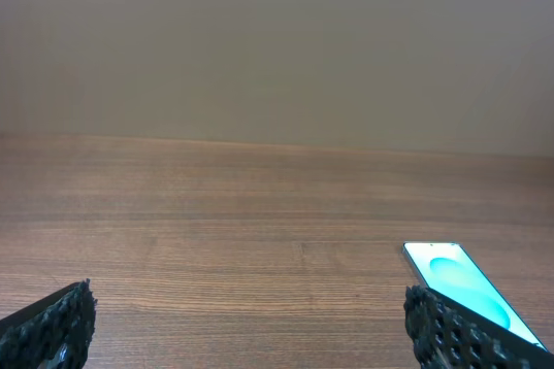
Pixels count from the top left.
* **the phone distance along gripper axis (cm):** 20.1
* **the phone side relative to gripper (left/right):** right
